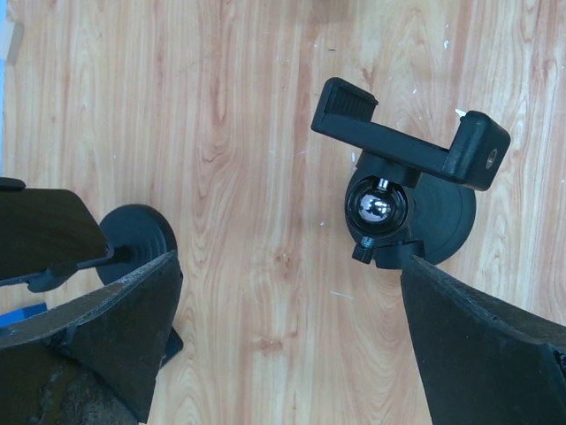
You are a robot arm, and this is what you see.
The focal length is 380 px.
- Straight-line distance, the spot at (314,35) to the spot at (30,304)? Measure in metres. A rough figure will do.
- 0.50 metres
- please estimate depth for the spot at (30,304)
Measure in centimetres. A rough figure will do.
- 52 centimetres
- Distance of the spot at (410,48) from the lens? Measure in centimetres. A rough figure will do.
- 34 centimetres
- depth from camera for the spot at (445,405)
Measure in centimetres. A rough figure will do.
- 10 centimetres
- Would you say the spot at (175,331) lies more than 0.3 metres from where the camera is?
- yes
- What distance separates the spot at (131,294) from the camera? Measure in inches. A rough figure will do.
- 4 inches
